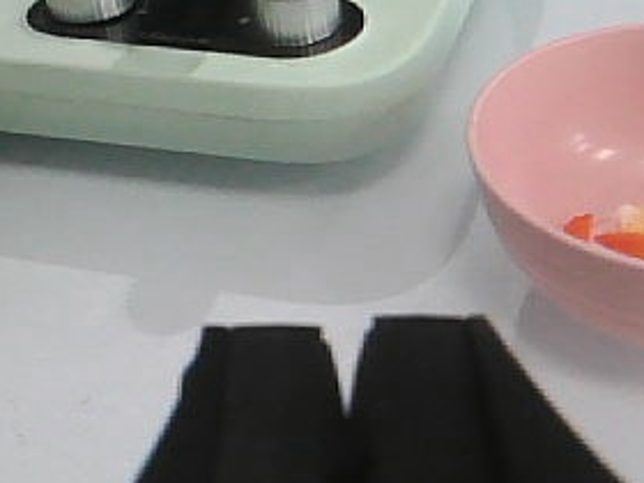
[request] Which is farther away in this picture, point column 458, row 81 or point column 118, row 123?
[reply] Point column 458, row 81
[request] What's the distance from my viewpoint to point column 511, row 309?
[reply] 36.9 centimeters
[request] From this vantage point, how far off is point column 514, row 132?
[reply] 36.5 centimeters
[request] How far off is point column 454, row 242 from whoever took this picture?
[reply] 39.7 centimeters
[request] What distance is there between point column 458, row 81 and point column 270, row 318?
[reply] 15.8 centimeters
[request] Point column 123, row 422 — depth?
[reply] 34.6 centimeters
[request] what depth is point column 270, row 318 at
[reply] 37.7 centimeters
